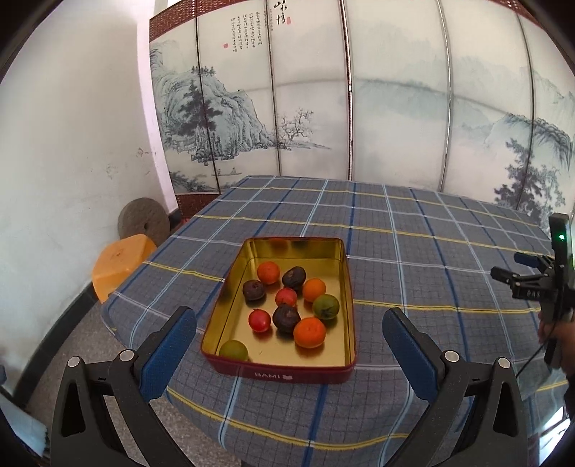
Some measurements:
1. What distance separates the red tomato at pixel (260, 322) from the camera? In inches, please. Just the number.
10.9
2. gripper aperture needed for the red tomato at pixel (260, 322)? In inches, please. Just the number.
1.2
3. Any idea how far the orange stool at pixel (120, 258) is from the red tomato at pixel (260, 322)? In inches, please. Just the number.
32.1
